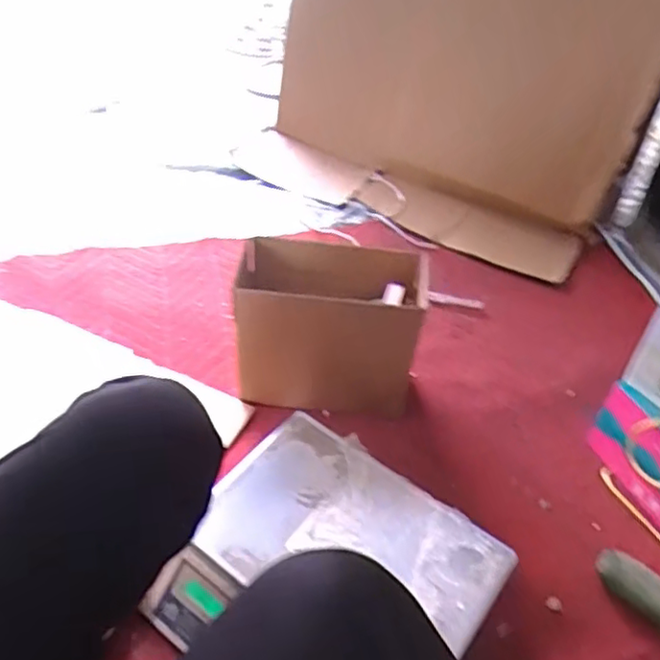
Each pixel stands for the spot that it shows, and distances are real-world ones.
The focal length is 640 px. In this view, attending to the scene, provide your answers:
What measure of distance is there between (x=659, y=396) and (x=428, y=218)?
2.404ft

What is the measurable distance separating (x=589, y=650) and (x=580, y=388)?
1.474 ft

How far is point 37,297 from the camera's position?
3.990 feet

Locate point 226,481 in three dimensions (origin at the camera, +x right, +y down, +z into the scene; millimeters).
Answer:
(-131, 192, 810)

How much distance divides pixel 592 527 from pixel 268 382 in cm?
52.0

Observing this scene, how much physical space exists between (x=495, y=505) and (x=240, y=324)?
45.2 cm

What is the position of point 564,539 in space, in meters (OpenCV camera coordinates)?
(0.323, 0.289, 0.880)

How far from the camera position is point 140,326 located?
1151 millimetres

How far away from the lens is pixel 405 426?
3.285 feet

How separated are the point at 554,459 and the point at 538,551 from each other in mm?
164

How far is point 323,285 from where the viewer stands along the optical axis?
997mm

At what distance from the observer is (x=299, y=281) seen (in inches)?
39.09

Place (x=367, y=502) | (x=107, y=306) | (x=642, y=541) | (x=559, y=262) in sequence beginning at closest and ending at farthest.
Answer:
1. (x=367, y=502)
2. (x=642, y=541)
3. (x=107, y=306)
4. (x=559, y=262)

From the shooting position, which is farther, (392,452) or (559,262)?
(559,262)

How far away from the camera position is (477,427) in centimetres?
101.7

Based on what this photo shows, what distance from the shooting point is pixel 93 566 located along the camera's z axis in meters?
0.574

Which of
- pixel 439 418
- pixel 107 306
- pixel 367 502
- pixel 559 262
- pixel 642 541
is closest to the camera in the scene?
pixel 367 502

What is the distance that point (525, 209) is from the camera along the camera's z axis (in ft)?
4.662

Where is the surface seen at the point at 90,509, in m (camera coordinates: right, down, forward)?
(-0.204, 0.154, 0.546)

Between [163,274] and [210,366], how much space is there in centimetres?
26.4

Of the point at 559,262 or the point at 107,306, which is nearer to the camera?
the point at 107,306

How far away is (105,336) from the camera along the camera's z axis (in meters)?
1.143
